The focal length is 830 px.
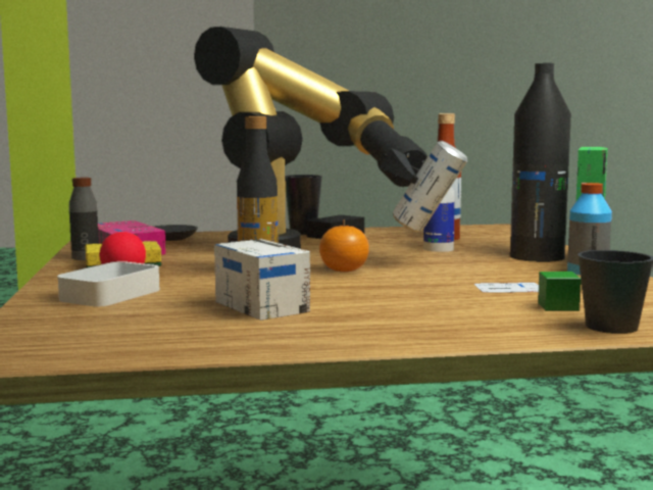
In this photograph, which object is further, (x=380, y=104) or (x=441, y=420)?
(x=441, y=420)

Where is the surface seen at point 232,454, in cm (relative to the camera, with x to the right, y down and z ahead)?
(-25.5, 56.7, 224.9)

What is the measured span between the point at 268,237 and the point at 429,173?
254 millimetres

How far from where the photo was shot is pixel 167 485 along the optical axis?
206.8 cm

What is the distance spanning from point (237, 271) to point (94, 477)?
133.7 cm

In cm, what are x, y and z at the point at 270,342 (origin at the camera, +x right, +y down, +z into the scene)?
(-5.9, 10.3, 87.6)

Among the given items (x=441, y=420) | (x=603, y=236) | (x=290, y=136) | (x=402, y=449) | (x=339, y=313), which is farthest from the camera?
(x=441, y=420)

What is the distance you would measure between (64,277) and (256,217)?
0.286 metres

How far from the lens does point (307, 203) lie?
159.5 cm

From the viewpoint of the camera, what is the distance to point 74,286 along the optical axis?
3.438 ft

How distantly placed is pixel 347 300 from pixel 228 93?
0.481 meters

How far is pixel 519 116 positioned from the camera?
131.0cm

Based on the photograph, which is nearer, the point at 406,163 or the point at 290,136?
the point at 406,163

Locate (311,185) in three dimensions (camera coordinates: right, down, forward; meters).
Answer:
(-0.028, -0.114, 1.589)

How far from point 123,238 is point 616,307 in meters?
0.676

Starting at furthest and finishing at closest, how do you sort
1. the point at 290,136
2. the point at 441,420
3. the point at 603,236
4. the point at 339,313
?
the point at 441,420 > the point at 290,136 > the point at 603,236 > the point at 339,313

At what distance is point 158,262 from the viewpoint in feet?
4.260

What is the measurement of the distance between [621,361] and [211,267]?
64.9cm

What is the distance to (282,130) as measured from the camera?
1.358 meters

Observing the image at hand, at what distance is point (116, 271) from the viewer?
1.159 meters

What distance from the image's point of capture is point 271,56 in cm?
137.9

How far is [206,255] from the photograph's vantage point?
1.392 meters
